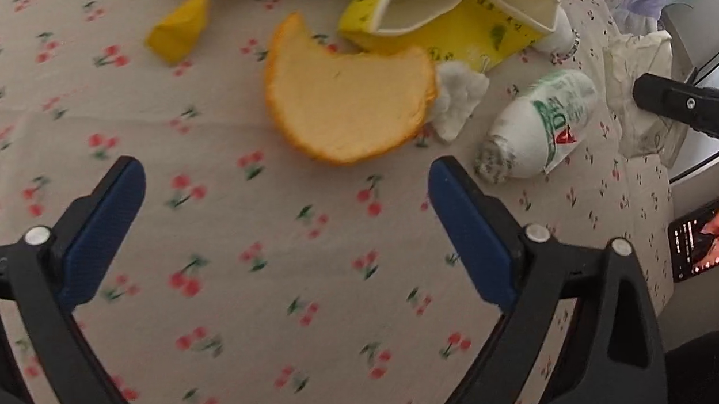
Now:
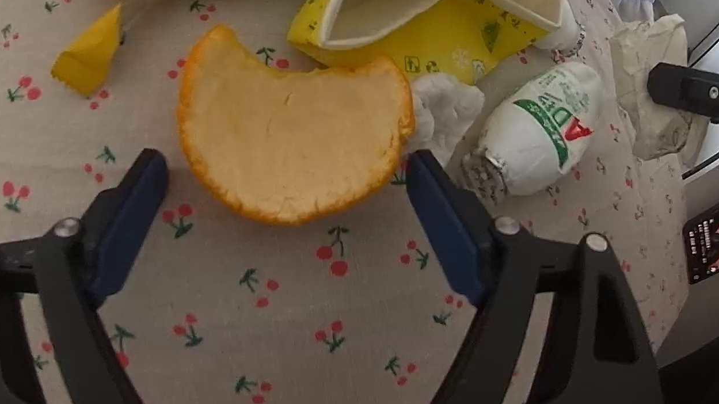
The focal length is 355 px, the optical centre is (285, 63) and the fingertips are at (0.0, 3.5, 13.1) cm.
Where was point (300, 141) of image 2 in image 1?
[350, 104]
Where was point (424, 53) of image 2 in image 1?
[444, 45]
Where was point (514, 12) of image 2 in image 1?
[517, 18]
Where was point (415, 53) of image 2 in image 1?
[438, 45]
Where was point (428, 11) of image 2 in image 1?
[449, 12]
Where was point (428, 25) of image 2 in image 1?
[448, 23]
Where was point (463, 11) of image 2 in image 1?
[475, 15]
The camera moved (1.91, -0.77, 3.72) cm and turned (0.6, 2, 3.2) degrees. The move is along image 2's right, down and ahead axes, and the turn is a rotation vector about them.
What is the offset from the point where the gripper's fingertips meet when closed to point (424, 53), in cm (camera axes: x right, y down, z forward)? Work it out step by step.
Same point in image 1: (444, 45)
Lens distortion: too large to triangulate
Depth ~ 14.1 cm
Right of the camera ~ 5.8 cm
Down from the camera ~ -0.4 cm
From the fingertips = (right, down, depth) - fingertips = (5.8, -0.4, 14.1) - (0.0, 3.5, 13.1) = (5.8, -3.9, 1.0) cm
Between the fingers? no
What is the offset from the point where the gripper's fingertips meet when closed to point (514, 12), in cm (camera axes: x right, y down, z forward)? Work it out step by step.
Same point in image 1: (517, 18)
Lens distortion: too large to triangulate
Depth ~ 13.6 cm
Right of the camera ~ 10.4 cm
Down from the camera ~ -2.3 cm
From the fingertips = (right, down, depth) - fingertips = (10.4, -2.3, 13.6) - (0.0, 3.5, 13.1) = (10.4, -5.8, 0.5) cm
Between the fingers? no
